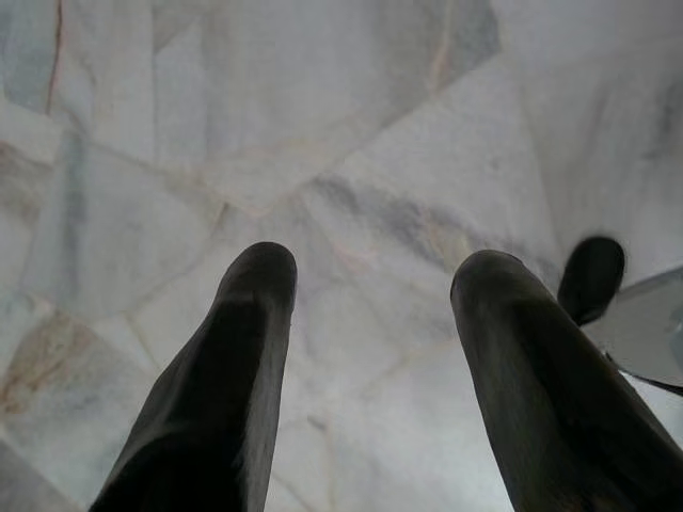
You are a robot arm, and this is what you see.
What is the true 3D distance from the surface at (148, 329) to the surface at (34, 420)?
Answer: 34.1 centimetres
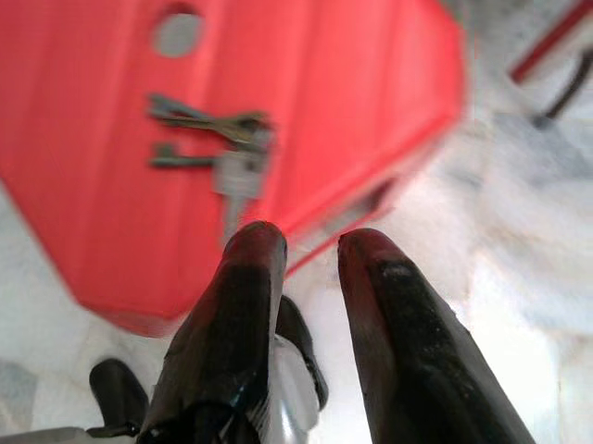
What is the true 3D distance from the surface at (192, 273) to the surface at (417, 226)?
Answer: 50.3 centimetres
